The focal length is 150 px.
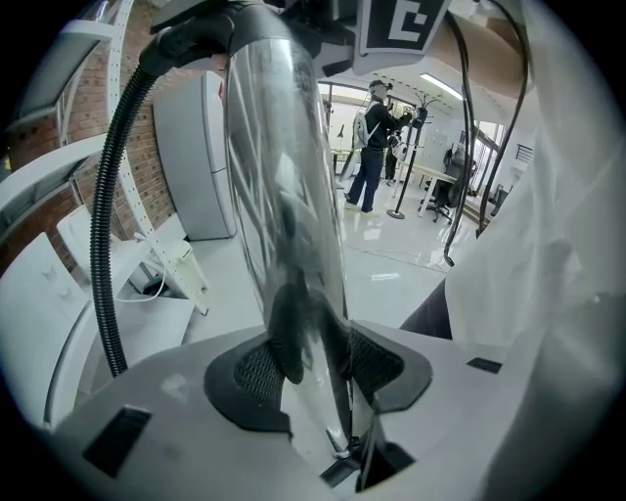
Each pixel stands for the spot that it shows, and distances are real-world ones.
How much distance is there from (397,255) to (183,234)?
85.53 inches

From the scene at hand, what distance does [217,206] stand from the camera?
3.870ft

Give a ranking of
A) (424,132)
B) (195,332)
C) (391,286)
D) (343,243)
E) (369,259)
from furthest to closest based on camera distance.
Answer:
(424,132)
(343,243)
(369,259)
(391,286)
(195,332)

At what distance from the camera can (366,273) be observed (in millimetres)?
1121

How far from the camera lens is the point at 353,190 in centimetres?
203.5

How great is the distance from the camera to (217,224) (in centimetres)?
128.4

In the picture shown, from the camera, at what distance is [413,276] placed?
109.8 centimetres

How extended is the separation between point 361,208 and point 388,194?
1.216 meters

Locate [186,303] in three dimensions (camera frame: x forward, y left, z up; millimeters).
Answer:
(641, 722, -310)

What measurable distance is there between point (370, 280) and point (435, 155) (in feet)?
14.100

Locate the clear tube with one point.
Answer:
[284,186]

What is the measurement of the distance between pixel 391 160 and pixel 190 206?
3.625 metres

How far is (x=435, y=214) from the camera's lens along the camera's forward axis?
2102mm

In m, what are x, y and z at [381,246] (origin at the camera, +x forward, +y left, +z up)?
(1.397, -0.651, 0.021)

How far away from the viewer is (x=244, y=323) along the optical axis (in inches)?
30.65

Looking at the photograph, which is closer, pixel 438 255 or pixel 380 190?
pixel 438 255

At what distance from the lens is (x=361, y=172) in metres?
1.895

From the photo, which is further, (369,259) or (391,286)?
(369,259)
